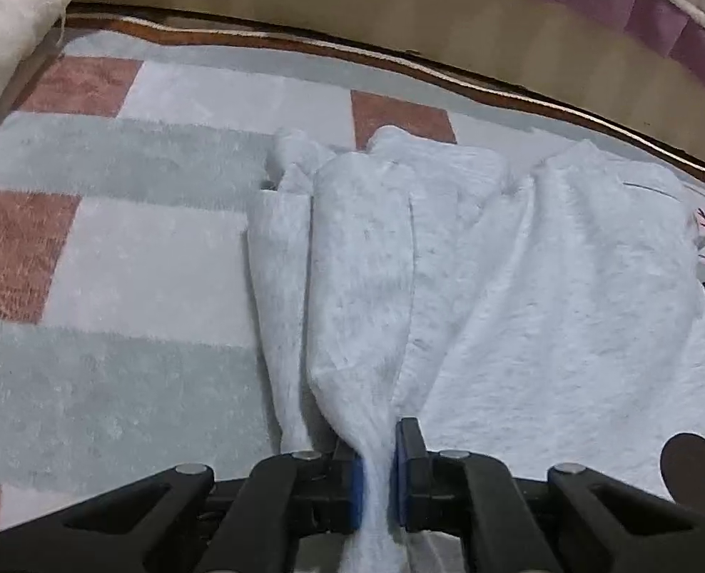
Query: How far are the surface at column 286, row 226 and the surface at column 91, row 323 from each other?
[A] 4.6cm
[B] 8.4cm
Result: B
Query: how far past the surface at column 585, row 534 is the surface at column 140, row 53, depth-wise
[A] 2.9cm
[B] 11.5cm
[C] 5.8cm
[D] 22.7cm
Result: D
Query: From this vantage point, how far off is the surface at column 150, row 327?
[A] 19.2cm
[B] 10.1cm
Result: A
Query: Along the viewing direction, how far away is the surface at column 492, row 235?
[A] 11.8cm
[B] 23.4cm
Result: B
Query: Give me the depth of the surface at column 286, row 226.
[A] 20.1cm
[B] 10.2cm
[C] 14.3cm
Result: A
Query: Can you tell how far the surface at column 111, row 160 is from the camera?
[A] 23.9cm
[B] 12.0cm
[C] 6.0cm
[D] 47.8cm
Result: A
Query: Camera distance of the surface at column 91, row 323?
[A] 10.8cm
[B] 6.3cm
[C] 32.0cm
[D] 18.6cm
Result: D
